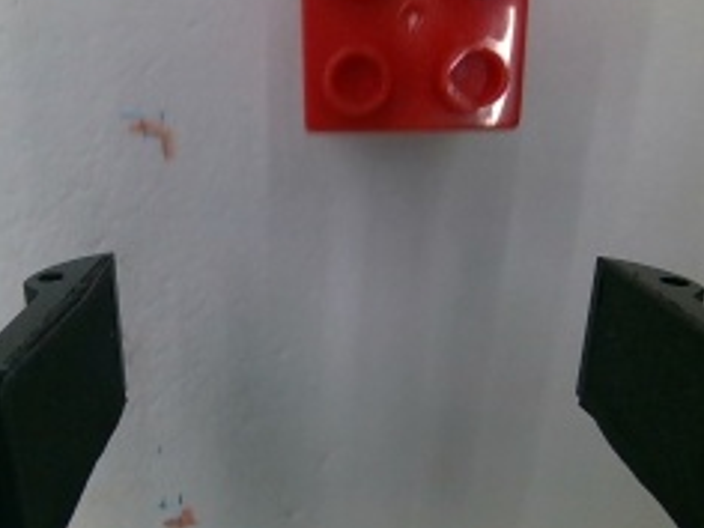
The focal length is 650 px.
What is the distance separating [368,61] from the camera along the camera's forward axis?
0.095m

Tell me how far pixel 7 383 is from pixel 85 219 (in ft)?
0.278

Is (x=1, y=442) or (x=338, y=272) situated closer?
(x=1, y=442)

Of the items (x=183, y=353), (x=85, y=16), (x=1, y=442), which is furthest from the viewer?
(x=183, y=353)

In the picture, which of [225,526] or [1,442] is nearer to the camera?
[1,442]

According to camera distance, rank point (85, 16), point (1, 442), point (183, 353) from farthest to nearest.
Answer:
point (183, 353) > point (85, 16) > point (1, 442)

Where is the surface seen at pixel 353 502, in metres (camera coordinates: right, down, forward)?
(0.000, 0.059, 0.162)

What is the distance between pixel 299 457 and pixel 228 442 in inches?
0.71

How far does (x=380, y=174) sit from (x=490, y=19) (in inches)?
1.97

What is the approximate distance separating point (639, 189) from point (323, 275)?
6.9 cm

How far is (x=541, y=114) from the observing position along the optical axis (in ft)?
0.449

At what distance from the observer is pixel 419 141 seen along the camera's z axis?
0.138 meters

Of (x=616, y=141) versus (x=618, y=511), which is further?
(x=618, y=511)

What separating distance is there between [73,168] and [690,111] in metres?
0.130

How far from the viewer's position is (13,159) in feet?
0.454

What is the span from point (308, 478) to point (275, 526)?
0.055 ft

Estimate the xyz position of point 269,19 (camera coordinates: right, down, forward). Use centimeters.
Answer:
(-1.7, -5.0, 13.1)

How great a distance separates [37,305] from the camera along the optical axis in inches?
3.20

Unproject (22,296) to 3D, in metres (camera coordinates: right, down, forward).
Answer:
(-0.078, 0.008, 0.147)

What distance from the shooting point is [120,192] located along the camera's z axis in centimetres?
14.0

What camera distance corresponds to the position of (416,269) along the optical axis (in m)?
0.146

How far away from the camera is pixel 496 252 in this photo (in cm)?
14.5

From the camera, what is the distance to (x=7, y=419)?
6.4 centimetres
